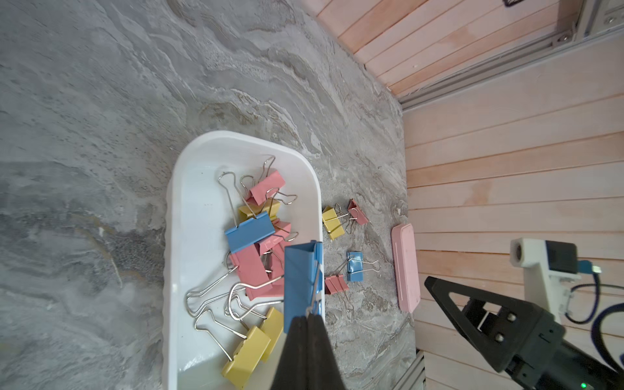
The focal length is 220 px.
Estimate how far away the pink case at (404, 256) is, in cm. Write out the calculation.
Actual size ≈ 20.7 cm
Opposite edges: (401, 224), (411, 312)
Apparent size = √((411 − 401)² + (312 − 224)²) = 89 px
Depth = focal length × actual size ÷ apparent size = 220 × 20.7 ÷ 89 = 51.2 cm
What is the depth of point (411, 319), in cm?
61.2
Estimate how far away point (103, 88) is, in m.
0.180
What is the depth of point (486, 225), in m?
0.576
